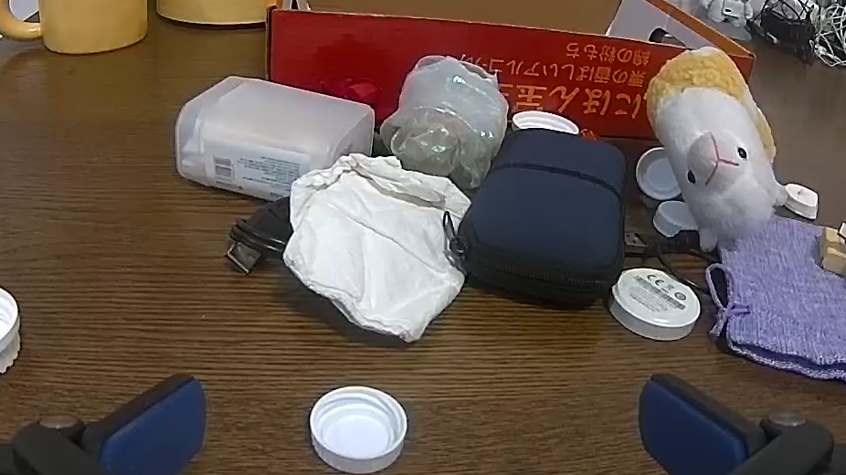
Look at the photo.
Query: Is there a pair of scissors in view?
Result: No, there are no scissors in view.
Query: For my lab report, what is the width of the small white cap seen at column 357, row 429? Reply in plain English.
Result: My estimate is 1.2 inches.
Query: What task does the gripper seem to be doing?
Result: It seems to be getting ready to pick up a white cap, which lies between its open jaws.
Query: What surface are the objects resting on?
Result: They are resting on a dark brown surface with a wood grain.
